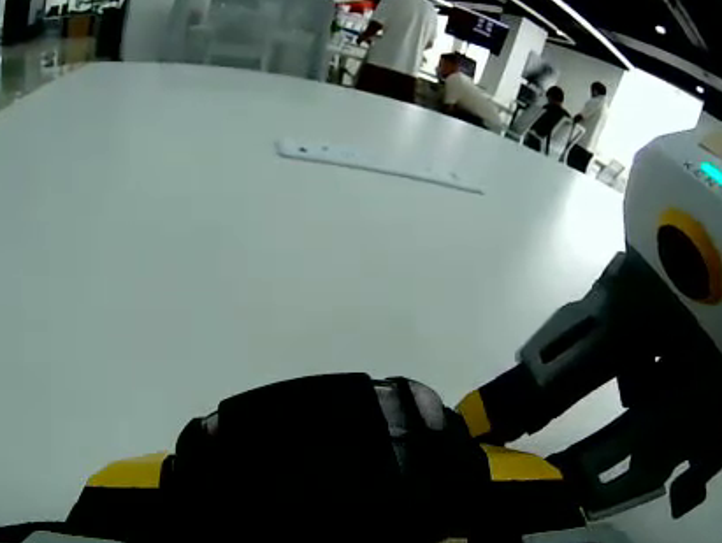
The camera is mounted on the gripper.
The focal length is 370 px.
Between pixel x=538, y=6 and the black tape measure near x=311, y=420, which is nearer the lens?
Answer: black tape measure near x=311, y=420
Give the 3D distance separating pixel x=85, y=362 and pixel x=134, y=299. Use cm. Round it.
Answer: 5
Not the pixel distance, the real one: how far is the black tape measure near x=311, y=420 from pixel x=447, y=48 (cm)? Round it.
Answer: 583
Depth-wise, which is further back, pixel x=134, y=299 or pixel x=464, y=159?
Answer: pixel x=464, y=159
